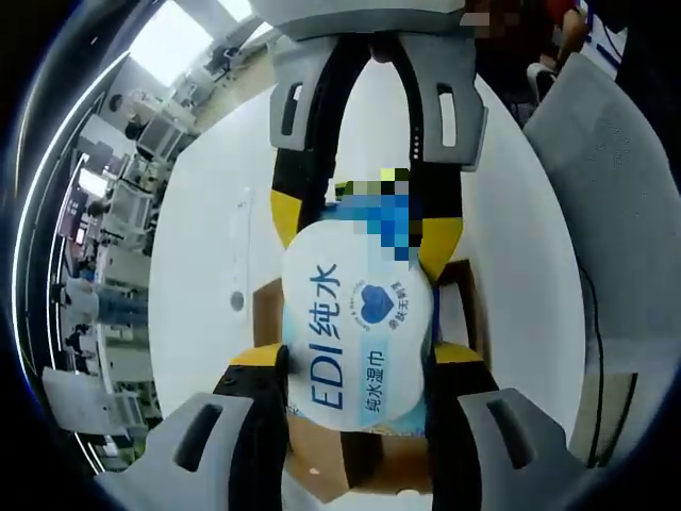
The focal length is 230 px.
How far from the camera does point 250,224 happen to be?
1.436 feet

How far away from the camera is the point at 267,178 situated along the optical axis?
17.98 inches

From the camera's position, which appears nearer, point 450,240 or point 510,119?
point 450,240

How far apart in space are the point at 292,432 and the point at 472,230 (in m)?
0.425

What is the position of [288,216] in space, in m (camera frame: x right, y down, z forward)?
(-0.031, -0.015, 0.111)

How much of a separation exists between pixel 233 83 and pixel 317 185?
428.2 cm

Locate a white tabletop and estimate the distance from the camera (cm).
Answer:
(202, 245), 49.1 cm

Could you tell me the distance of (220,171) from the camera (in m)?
0.548

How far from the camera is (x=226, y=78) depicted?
2.889 m

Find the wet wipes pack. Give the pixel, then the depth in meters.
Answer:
(356,335), 0.093 meters

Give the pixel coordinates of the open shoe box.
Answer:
(319,468)

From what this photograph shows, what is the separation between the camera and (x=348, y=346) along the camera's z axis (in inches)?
3.66

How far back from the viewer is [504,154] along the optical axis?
0.942 feet

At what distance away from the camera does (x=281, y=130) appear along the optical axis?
9.6 cm

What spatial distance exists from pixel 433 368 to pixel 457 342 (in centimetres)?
15.4

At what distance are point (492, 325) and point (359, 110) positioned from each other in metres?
0.463

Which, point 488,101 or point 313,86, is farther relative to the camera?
point 488,101

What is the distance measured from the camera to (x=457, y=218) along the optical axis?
8.4cm

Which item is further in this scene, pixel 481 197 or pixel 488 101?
pixel 488 101

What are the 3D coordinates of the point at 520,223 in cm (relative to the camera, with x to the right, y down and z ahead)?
(24.8, -3.4, 25.8)
